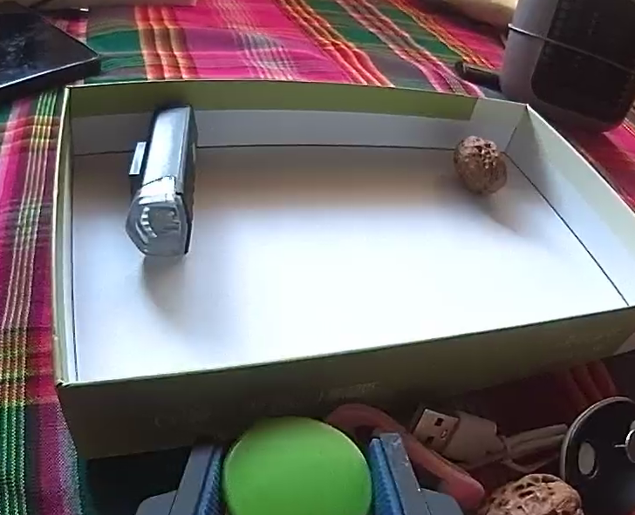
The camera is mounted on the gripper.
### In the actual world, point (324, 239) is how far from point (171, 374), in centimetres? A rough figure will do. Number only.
11

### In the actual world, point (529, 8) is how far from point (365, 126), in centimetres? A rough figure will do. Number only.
18

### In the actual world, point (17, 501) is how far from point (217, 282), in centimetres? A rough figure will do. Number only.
10

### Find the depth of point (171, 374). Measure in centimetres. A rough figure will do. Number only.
11

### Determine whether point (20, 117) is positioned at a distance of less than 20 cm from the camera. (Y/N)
N

